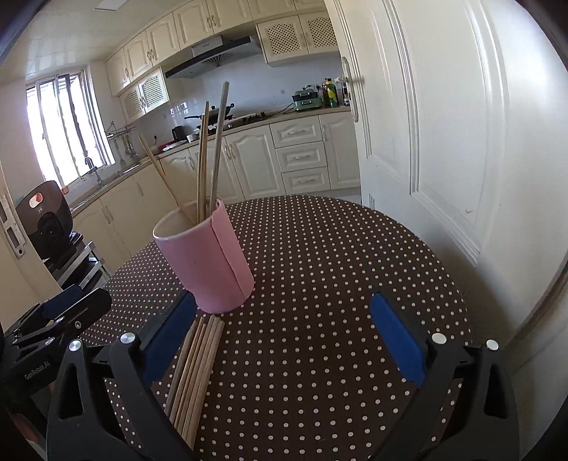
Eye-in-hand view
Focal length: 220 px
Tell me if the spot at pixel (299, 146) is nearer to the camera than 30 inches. No.
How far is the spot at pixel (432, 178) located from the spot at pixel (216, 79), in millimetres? About 2362 millimetres.
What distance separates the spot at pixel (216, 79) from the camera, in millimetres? About 1847 millimetres.
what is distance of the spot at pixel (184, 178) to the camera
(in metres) About 1.985 metres.
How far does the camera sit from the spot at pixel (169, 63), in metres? About 1.532 metres.
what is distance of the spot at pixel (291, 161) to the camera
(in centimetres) About 178.4 centimetres.
